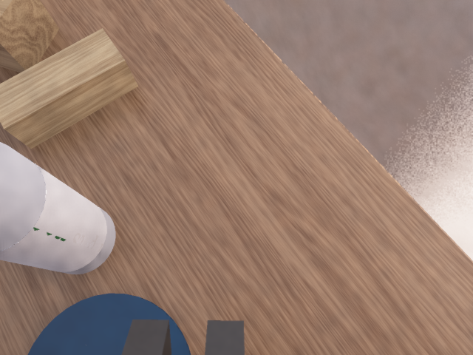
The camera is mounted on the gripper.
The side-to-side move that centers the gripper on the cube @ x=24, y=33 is 5.3 inches to the left.
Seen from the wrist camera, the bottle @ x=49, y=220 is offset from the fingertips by 2.6 inches to the left.
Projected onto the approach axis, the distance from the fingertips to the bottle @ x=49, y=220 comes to 2.6 inches.
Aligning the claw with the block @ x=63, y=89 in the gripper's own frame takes 3.8 inches to the left and 1.0 inches up.
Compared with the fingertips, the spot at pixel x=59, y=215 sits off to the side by 2.6 inches to the left.
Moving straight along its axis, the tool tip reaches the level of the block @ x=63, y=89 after 6.6 inches.
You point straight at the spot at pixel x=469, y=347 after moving 5.4 inches to the right and 3.7 inches down.
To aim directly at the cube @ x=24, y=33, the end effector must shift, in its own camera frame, up.
